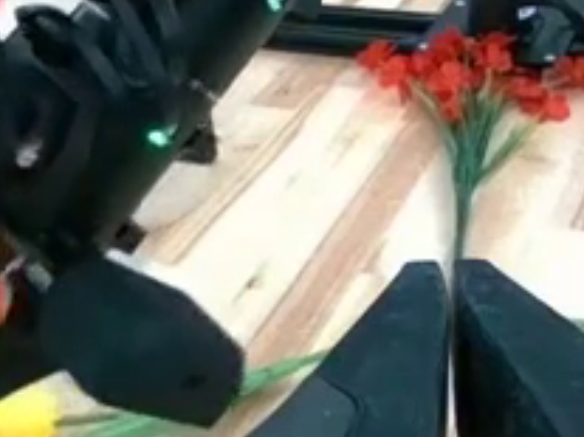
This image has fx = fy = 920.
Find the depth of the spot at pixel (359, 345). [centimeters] around 8.1 cm
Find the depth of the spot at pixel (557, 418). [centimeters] around 6.8 cm
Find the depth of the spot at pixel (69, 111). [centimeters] around 27.4 cm
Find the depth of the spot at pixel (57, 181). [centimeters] around 27.8 cm
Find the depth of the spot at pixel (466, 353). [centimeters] around 8.9 cm
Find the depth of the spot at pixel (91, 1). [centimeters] around 27.4 cm
